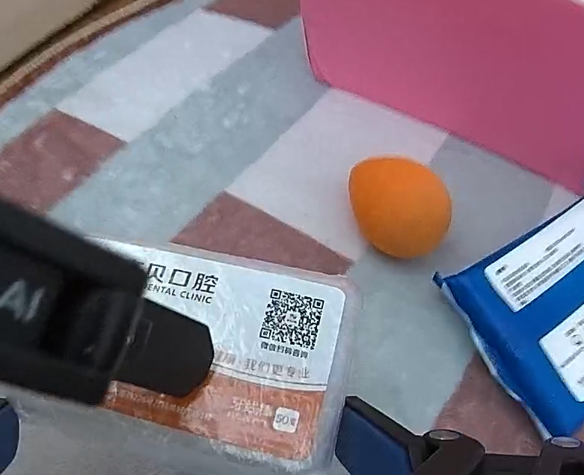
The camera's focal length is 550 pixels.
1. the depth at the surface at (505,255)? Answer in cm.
Looks like 22.4 centimeters.
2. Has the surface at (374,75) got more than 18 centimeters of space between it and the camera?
Yes.
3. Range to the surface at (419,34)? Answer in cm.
It's about 25.1 centimeters away.
